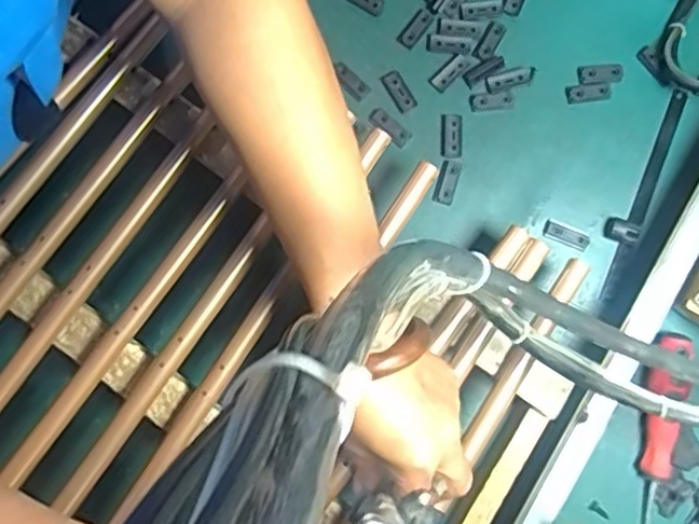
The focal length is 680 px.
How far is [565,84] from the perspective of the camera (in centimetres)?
55.0

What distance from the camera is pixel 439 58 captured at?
1.832 feet

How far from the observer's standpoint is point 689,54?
554 millimetres

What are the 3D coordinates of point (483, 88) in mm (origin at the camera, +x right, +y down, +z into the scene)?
(114, -147, 550)

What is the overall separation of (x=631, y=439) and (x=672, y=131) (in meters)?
0.250

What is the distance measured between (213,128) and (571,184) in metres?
0.291

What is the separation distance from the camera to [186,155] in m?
0.514

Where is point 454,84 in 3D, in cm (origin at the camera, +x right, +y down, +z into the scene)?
(9.0, -15.1, 55.3)

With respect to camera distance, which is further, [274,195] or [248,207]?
[248,207]

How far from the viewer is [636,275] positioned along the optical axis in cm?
53.7

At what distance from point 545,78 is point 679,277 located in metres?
0.194

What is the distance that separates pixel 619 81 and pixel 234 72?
354mm

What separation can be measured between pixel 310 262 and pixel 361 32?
0.866 ft

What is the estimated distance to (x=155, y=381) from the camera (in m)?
0.482

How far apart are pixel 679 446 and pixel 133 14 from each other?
53.0 cm

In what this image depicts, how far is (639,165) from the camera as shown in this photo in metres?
0.539

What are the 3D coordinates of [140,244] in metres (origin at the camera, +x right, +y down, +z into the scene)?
(-0.169, -0.018, 0.577)

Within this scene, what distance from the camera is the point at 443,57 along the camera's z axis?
21.99 inches

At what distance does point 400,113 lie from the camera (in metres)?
0.554
